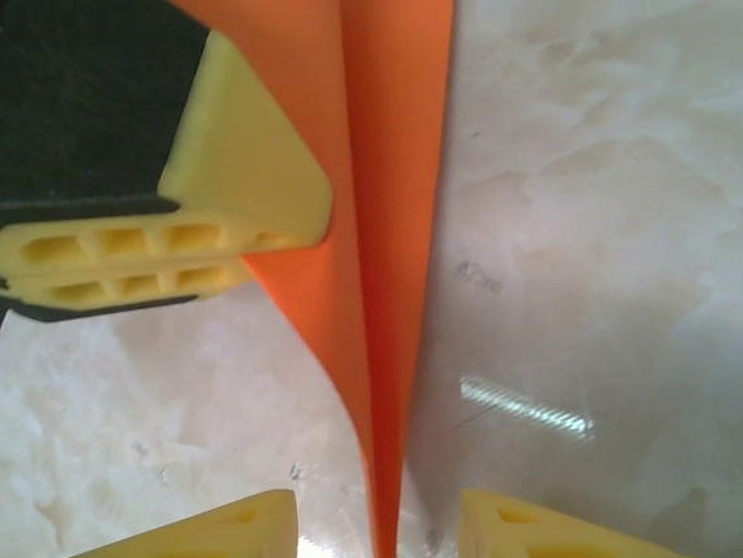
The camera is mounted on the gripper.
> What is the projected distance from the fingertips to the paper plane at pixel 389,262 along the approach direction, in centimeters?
7.0 centimeters
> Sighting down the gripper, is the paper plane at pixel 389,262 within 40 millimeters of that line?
yes
